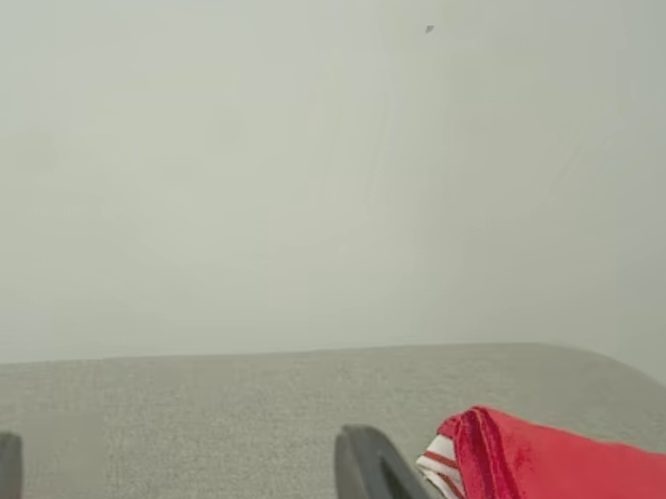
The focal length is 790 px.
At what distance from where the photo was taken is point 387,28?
659mm

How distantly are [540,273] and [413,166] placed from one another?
15.2 cm

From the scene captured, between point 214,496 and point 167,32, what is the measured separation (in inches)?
15.58

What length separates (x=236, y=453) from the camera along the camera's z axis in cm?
37.9

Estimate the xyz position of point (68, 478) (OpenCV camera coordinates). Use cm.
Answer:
(-12.3, 10.4, 34.5)

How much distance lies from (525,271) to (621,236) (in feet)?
0.28

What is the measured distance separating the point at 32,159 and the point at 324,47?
0.24m

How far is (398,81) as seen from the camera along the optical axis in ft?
2.19

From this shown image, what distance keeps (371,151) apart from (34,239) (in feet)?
0.92

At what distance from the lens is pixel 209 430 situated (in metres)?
0.40

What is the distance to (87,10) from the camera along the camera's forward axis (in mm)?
608

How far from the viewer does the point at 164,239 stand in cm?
65.5

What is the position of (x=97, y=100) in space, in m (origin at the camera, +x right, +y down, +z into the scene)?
(-0.180, -0.113, 0.621)

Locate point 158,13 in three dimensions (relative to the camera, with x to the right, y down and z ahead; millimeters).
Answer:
(-131, -171, 619)

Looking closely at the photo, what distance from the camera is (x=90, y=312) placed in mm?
654

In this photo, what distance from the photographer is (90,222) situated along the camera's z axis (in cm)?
63.9

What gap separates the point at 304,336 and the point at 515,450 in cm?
37.7

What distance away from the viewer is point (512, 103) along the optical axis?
27.28 inches
